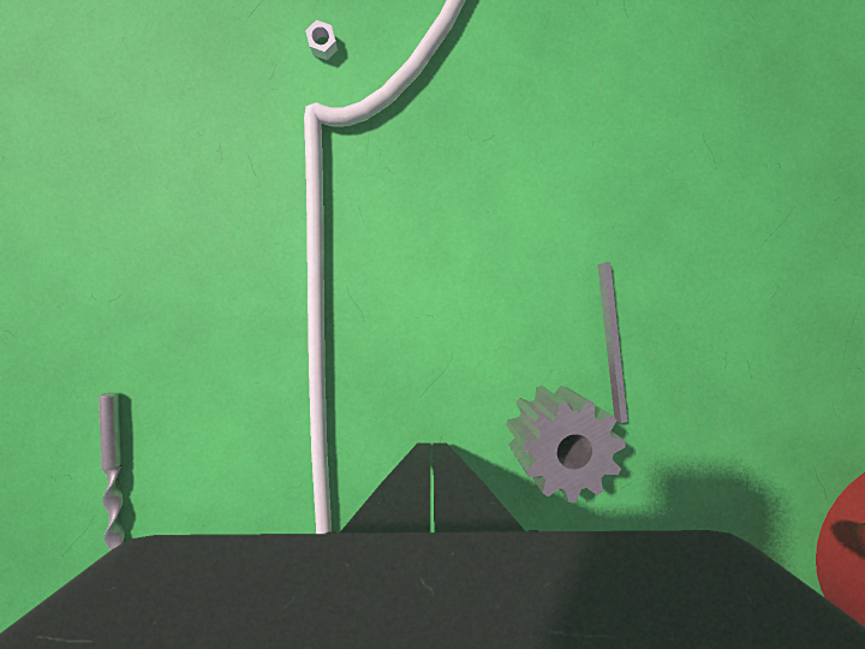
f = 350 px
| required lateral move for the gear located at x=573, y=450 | Right |
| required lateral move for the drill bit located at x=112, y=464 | Left |
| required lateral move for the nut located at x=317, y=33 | Left |
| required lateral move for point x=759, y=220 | Right |
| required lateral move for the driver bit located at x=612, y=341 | Right |
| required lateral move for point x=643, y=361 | Right |
